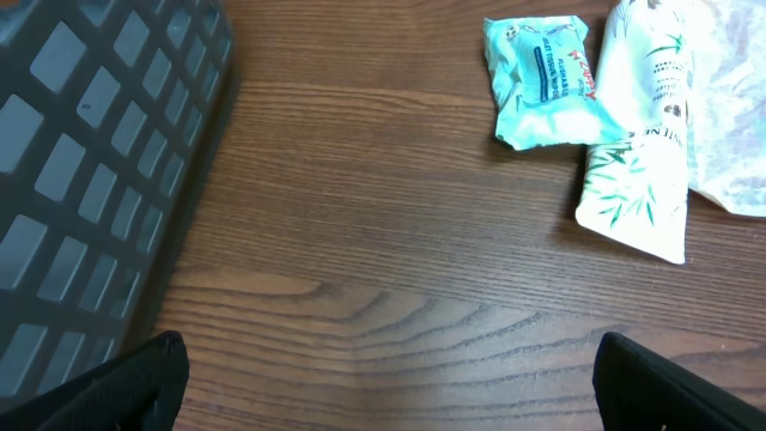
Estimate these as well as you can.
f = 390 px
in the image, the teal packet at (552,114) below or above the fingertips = Above.
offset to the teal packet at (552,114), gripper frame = Right: 11cm / up: 2cm / forward: 18cm.
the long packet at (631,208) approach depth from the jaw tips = 14cm.
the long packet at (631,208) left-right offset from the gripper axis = Right: 14cm.
